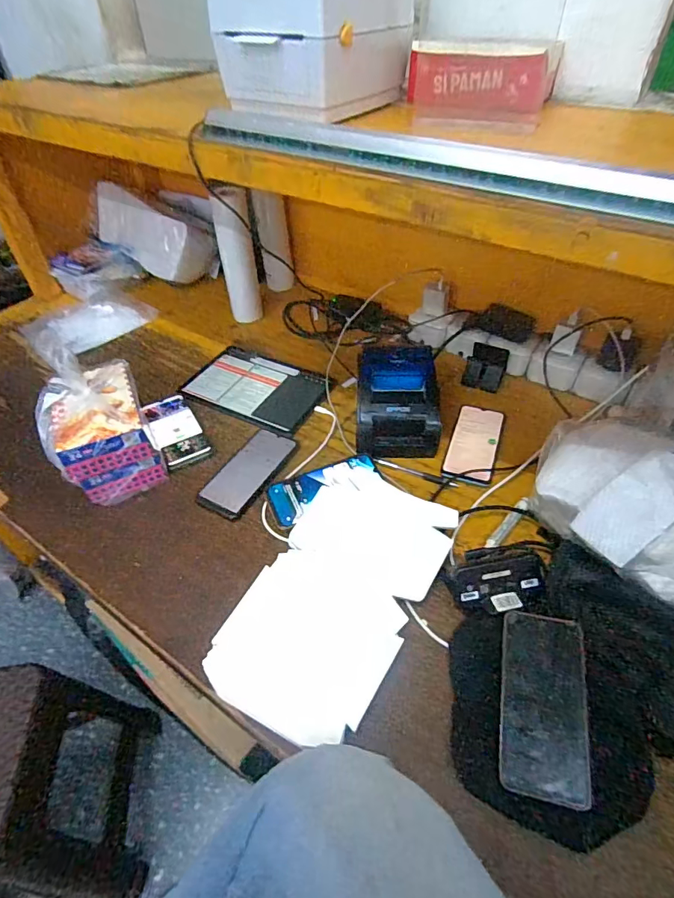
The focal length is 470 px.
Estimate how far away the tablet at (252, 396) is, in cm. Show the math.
Edge pixels: (198, 370), (314, 409)
Physical size across the view ≈ 22.1 cm
Size in the image = √((314 - 198)² + (409 - 370)²) = 122 px
Distance = focal length × physical size / size in the image = 470 × 22.1 / 122 = 85.1 cm
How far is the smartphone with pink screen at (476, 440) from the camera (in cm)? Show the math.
Edge pixels: (481, 408), (465, 480)
Physical size across the view ≈ 11.5 cm
Size in the image = √((481 - 465)² + (480 - 408)²) = 74 px
Distance = focal length × physical size / size in the image = 470 × 11.5 / 74 = 73.0 cm
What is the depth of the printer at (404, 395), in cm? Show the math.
Edge pixels: (398, 345), (398, 458)
Physical size across the view ≈ 17.7 cm
Size in the image = 458 - 345 = 113 px
Distance = focal length × physical size / size in the image = 470 × 17.7 / 113 = 73.6 cm
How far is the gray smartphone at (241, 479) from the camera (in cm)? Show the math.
Edge pixels: (281, 435), (214, 511)
Physical size across the view ≈ 15.3 cm
Size in the image = √((281 - 214)² + (511 - 435)²) = 101 px
Distance = focal length × physical size / size in the image = 470 × 15.3 / 101 = 71.2 cm
